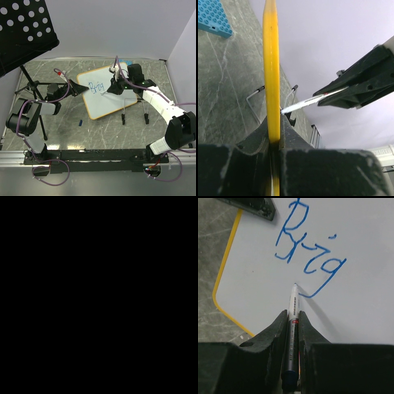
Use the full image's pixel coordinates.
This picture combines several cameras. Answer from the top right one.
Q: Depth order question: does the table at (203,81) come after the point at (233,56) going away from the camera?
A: No.
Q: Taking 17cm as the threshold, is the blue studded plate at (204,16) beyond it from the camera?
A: Yes.
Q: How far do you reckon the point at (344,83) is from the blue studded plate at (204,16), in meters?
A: I'd say 0.330m.
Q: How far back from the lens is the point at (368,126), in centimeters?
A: 81.5cm.
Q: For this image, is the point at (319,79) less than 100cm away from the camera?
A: Yes.
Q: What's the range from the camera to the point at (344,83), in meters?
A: Close to 0.255m.
